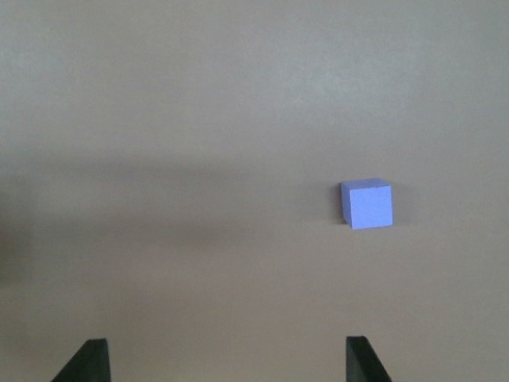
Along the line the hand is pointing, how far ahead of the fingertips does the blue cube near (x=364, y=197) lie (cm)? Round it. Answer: 41 centimeters from the fingertips.
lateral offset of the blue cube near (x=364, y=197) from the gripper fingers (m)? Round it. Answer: 0.17 meters to the right or so.
